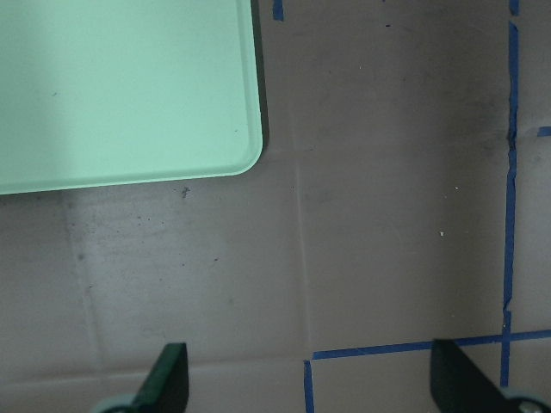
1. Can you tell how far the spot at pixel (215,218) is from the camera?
About 17.2 inches
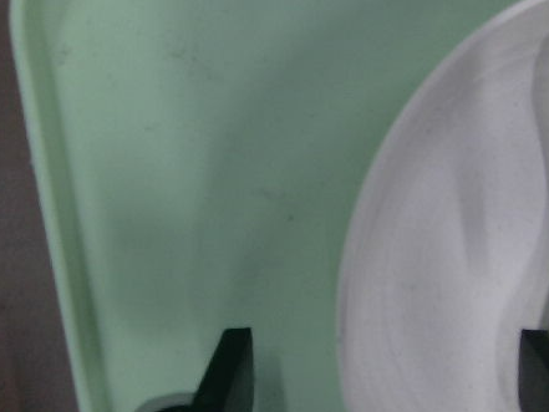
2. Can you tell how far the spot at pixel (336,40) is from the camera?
About 6.9 inches
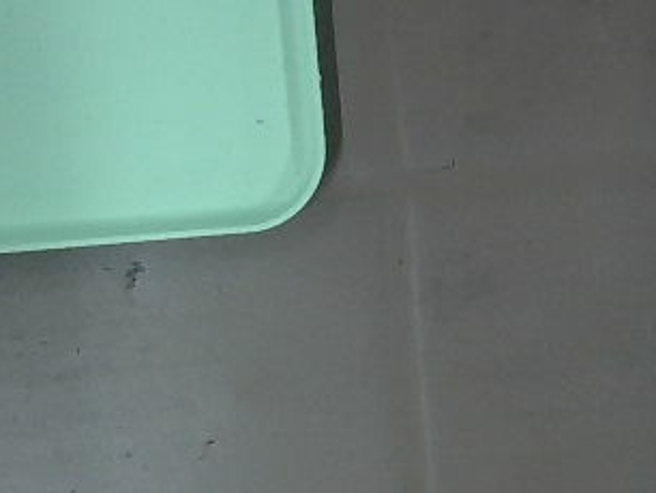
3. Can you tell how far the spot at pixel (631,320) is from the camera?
About 17.2 inches
